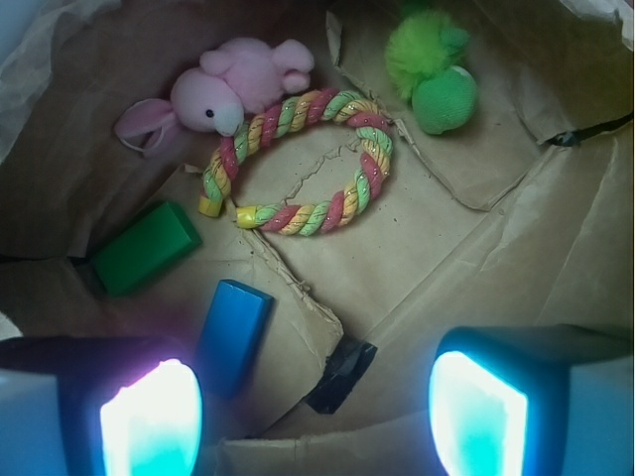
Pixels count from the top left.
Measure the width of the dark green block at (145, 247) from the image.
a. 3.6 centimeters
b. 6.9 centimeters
a
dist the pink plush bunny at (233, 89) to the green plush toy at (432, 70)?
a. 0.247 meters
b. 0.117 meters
b
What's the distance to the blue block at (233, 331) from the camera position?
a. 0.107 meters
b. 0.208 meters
b
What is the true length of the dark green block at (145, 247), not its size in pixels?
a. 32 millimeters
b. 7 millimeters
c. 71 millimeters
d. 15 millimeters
c
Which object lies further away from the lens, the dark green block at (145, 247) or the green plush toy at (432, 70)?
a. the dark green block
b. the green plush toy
a
